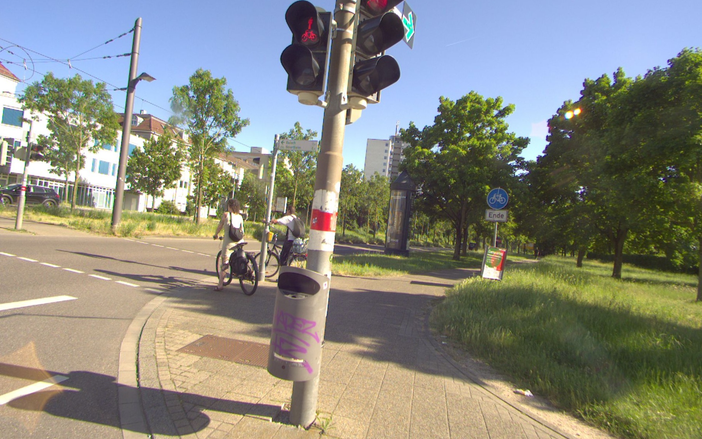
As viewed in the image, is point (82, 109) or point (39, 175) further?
point (39, 175)

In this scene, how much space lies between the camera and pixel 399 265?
1556 centimetres

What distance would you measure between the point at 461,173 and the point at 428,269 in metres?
9.95

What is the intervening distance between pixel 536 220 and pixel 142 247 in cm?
2610

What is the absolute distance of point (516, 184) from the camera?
74.0 feet

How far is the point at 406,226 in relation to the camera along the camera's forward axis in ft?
75.6

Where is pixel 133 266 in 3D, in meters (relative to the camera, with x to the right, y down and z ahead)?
(-5.17, 1.08, 9.06)

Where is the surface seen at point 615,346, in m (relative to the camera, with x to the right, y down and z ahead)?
(3.75, 1.73, 5.49)

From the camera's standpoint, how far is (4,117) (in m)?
41.9

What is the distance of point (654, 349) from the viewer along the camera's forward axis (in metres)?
5.24

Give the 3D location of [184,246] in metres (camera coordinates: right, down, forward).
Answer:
(-6.61, 1.04, 15.14)

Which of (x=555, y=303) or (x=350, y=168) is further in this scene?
(x=350, y=168)

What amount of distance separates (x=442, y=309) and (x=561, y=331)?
6.95 feet

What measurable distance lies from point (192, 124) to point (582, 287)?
18.7 metres

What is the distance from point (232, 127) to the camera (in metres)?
21.7

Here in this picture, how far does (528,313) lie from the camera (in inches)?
280

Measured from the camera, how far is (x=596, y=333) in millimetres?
6002

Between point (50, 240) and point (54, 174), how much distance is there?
34478 mm

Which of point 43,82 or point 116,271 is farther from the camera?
point 43,82

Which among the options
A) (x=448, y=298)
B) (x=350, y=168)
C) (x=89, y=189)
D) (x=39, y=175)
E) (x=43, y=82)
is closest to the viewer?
(x=448, y=298)

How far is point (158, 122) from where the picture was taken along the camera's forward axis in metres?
67.0

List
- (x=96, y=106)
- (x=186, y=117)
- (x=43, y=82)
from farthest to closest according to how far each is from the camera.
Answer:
(x=96, y=106), (x=43, y=82), (x=186, y=117)

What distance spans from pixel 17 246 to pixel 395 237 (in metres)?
17.5
